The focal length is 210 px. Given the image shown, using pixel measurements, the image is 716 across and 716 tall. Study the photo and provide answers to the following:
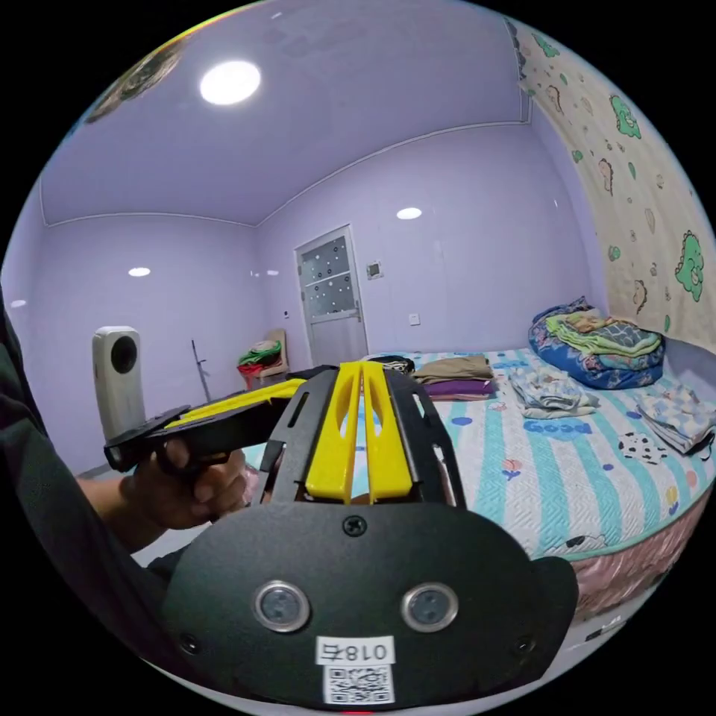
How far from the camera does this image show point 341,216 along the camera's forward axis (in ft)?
6.994

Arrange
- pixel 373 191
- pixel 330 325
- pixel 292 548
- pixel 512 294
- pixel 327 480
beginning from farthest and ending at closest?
1. pixel 330 325
2. pixel 373 191
3. pixel 512 294
4. pixel 327 480
5. pixel 292 548

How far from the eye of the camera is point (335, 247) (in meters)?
2.277

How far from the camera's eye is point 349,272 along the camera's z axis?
89.41 inches

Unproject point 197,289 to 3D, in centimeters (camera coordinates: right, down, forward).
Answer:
(-223.4, -104.1, 226.9)

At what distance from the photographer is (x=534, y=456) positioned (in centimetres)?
44.3

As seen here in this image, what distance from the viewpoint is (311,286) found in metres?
2.610

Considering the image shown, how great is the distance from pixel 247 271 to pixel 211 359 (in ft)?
5.044

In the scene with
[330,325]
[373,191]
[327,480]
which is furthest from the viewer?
[330,325]

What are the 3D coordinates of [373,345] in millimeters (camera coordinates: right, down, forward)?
(143, -219, 2346)

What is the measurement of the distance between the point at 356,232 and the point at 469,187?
128.6 centimetres

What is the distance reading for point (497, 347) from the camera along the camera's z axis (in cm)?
167.2

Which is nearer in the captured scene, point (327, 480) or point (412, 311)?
point (327, 480)

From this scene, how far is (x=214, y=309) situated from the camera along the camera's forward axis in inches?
98.55

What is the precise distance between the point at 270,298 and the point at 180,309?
54.56 inches

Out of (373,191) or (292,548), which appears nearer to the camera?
(292,548)

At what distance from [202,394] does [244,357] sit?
0.779 m

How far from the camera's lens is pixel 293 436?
75 millimetres

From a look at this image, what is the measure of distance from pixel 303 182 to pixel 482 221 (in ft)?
7.782

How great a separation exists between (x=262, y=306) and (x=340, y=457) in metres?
3.634

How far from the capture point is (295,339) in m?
2.978

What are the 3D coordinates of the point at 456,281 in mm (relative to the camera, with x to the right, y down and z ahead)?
(876, -766, 1733)

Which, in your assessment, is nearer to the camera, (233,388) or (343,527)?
(343,527)
